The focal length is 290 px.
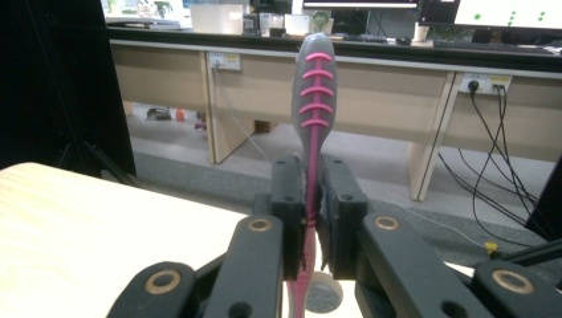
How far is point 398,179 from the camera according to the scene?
5.411ft

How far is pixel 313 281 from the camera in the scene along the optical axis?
0.288m

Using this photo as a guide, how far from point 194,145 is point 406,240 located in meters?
1.967

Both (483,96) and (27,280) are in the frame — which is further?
(483,96)

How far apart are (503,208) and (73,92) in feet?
6.740

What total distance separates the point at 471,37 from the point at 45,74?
1.843 meters

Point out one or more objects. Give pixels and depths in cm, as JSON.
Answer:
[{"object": "toothbrush", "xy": [314, 113], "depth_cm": 9.3}]

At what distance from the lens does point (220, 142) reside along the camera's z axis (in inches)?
66.70

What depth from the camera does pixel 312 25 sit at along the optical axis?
1593 mm

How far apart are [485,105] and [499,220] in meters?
0.588

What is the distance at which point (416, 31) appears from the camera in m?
1.439

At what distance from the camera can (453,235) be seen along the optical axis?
1.275 m

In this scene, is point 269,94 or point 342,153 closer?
point 269,94

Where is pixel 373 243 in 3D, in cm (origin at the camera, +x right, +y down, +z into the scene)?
(2.1, 1.9, 6.5)

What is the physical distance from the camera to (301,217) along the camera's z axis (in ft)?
0.258

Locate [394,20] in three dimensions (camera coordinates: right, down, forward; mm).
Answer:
(631, -770, 1592)

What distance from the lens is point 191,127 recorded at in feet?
7.137

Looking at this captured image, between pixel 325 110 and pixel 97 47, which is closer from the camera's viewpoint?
pixel 325 110
